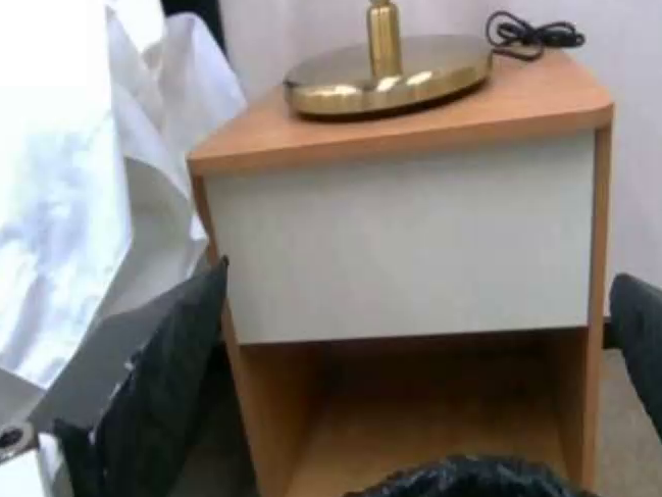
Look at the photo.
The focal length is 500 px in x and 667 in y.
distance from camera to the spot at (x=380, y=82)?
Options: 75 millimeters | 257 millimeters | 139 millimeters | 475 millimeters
475 millimeters
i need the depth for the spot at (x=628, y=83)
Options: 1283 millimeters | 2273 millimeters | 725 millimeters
725 millimeters
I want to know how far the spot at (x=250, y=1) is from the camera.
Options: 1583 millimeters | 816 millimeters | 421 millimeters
816 millimeters
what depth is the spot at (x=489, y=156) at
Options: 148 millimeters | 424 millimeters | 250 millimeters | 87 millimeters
424 millimeters
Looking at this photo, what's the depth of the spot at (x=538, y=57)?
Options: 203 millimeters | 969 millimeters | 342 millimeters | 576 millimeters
576 millimeters
